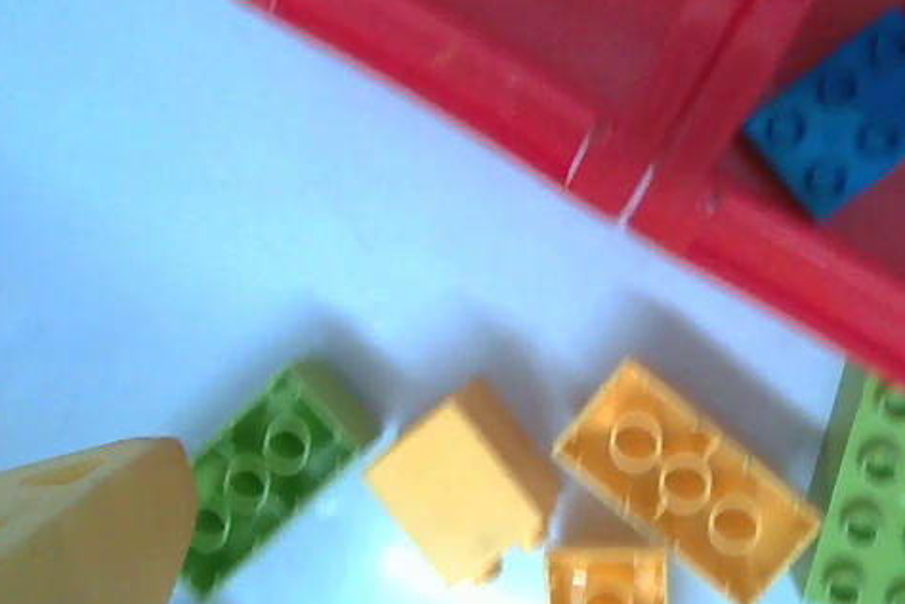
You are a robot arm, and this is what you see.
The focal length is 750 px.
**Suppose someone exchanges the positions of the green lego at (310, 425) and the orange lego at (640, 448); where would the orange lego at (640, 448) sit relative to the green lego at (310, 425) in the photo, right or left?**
left

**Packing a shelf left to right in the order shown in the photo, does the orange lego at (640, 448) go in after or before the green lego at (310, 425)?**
after

